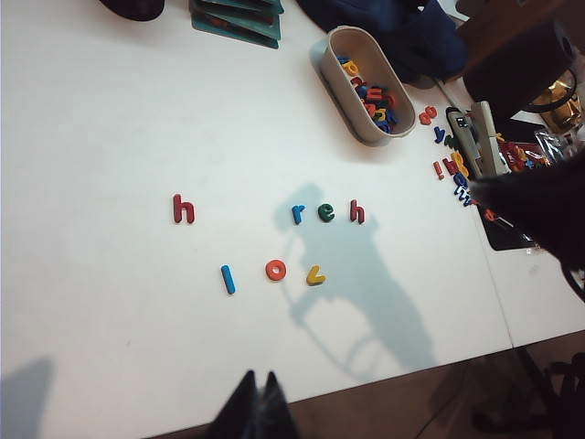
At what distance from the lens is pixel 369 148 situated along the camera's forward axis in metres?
0.648

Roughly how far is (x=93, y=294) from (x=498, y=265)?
623 millimetres

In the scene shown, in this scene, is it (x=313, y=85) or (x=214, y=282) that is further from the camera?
(x=313, y=85)

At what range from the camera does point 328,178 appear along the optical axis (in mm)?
583

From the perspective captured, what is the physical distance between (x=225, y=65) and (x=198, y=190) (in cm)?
19.3

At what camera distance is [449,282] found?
63.7 cm

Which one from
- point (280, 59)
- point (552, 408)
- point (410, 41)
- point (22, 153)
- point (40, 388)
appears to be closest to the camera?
point (40, 388)

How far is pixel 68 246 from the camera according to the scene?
1.272 ft

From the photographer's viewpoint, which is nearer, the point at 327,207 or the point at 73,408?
the point at 73,408

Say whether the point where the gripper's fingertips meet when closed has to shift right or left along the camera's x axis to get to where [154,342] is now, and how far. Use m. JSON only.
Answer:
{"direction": "left", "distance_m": 0.130}

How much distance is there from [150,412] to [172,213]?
0.195m

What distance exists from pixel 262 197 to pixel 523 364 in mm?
1714

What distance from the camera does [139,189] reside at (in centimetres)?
44.0

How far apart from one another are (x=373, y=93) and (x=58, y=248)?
0.492 metres

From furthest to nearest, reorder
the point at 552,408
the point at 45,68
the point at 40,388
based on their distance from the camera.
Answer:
the point at 552,408 > the point at 45,68 > the point at 40,388

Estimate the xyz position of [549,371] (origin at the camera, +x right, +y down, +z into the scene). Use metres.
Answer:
(1.039, 0.629, 1.736)

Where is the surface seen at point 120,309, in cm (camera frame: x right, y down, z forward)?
(-17.0, 8.4, 39.2)

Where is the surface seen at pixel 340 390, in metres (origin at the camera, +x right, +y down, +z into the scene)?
(0.047, 0.197, 0.484)

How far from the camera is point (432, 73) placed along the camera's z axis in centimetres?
72.5

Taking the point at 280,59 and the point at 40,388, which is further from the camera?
the point at 280,59

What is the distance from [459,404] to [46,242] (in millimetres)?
1564

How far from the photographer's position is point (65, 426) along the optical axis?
1.122 ft

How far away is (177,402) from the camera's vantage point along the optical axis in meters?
0.390

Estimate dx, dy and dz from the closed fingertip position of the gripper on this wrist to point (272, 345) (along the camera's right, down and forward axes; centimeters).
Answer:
(-2.1, 9.9, 36.2)

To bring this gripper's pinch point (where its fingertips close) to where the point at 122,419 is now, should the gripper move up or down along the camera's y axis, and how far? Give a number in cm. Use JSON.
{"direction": "down", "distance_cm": 13.5}

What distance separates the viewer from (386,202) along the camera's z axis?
2.057 ft

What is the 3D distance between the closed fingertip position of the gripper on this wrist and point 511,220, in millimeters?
258
